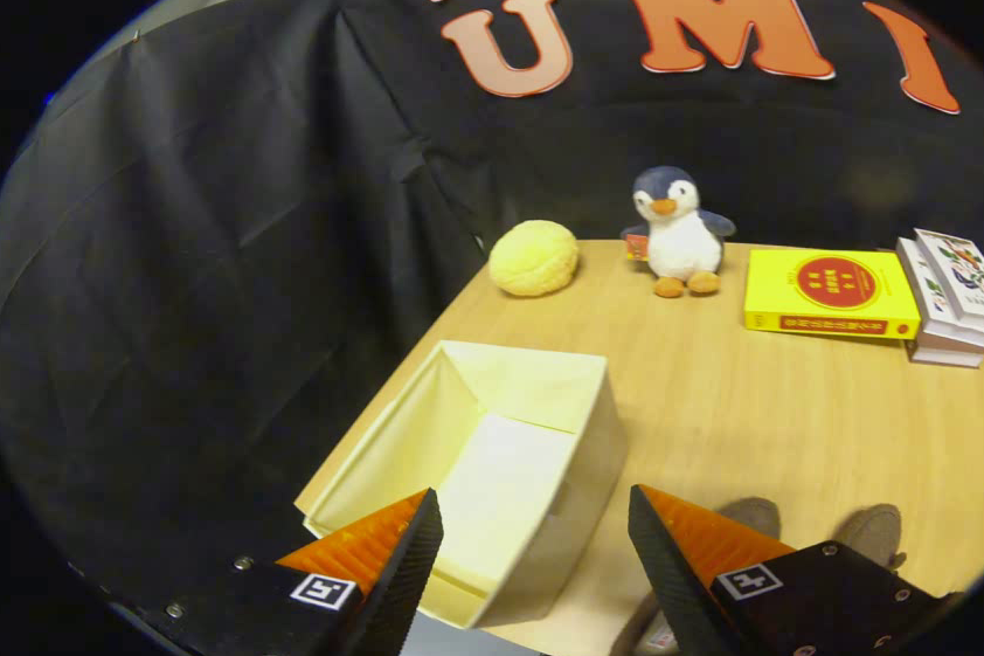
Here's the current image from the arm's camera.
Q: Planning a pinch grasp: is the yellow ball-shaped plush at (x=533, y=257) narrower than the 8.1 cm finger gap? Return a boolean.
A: False
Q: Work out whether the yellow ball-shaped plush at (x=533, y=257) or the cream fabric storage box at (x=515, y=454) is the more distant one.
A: The yellow ball-shaped plush.
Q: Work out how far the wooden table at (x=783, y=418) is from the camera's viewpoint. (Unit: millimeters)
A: 367 mm.
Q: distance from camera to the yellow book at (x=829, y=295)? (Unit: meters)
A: 0.403 m.
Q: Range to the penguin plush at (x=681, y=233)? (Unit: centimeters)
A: 53.1 cm.
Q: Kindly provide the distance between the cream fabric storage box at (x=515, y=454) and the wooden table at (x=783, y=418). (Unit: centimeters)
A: 32.7 cm.
